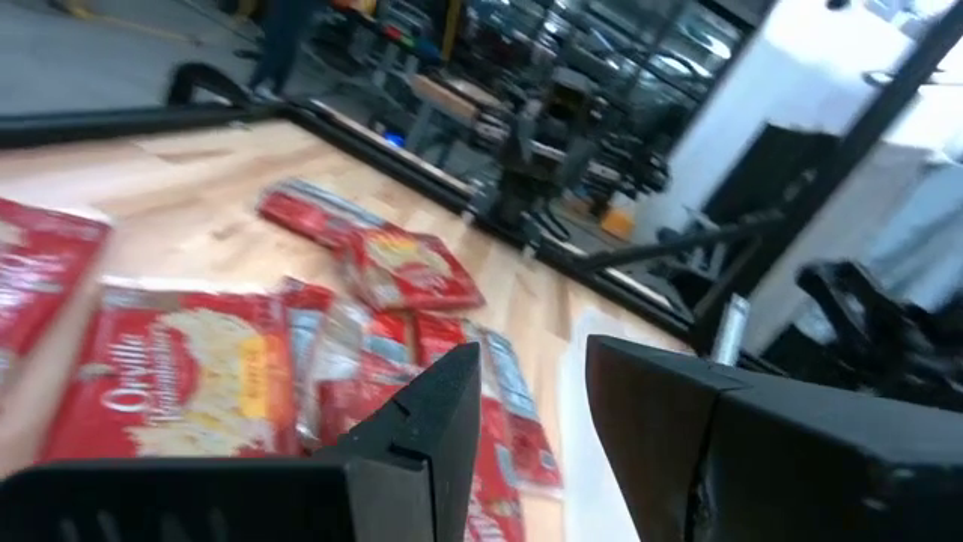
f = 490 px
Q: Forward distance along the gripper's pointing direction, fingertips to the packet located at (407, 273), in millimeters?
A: 344 millimeters from the fingertips.
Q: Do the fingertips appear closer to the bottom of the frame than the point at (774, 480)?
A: No.
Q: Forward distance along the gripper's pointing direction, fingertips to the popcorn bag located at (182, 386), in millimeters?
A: 119 millimeters from the fingertips.
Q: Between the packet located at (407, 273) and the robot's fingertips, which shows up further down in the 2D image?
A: The robot's fingertips are further down in the 2D image.
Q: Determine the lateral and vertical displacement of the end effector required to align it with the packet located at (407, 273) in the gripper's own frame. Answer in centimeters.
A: You'd move 8.7 centimeters to the left and 10.2 centimeters down.
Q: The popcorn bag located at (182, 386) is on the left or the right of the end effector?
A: Looks like left.
